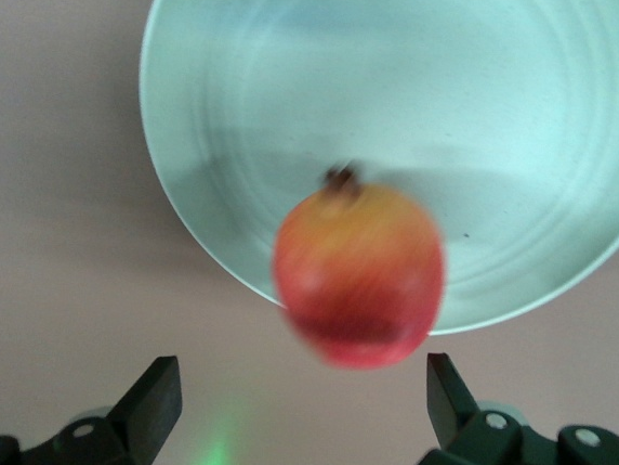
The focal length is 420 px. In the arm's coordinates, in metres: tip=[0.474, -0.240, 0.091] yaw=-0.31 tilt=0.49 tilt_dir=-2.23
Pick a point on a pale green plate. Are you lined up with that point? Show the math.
Pale green plate: at (498, 86)
Going straight down, the gripper lands at: (316, 320)
Gap right in the picture: about 0.070 m
Gap up in the picture: about 0.086 m
Picture right, in the arm's axes = (cos(yaw), sin(yaw)) = (cos(-0.31), sin(-0.31)) = (0.952, -0.305)
Picture up, in the arm's axes = (-sin(yaw), cos(yaw)) = (0.305, 0.952)
Move = gap right * picture right + gap up * picture up = 0.070 * (0.952, -0.305) + 0.086 * (0.305, 0.952) = (0.093, 0.061) m
New position = tip + move = (0.474, -0.240) + (0.093, 0.061) = (0.567, -0.179) m
Length of the move = sqrt(0.093^2 + 0.061^2) = 0.111 m
Lined up (within 0.02 m)? 0.111 >= 0.02, so no
